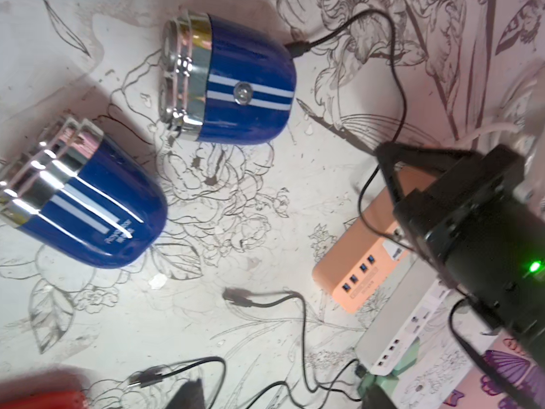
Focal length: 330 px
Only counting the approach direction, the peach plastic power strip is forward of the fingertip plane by 17.0 centimeters.
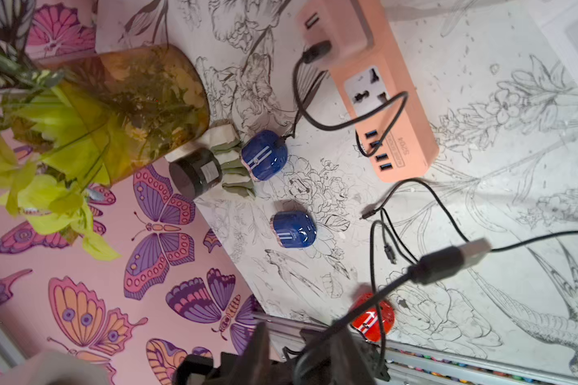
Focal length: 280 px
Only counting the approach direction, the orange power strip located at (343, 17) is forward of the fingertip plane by 14.5 centimeters.
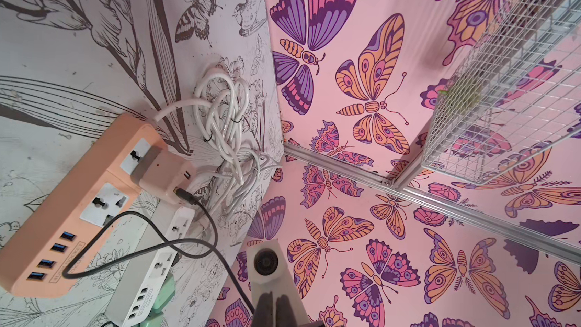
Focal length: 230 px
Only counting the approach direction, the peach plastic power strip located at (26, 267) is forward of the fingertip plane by 6.1 centimeters.
